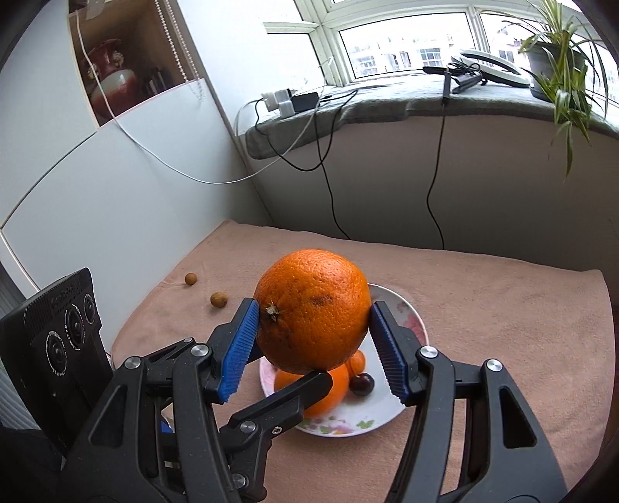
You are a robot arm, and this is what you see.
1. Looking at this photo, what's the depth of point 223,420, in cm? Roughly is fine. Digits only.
21
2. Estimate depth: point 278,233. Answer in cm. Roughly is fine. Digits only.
49
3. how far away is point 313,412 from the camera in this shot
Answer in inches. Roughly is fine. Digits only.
6
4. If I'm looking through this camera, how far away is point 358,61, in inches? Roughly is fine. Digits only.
36
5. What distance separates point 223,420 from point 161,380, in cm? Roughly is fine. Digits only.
23
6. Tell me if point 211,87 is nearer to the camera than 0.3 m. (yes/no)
no
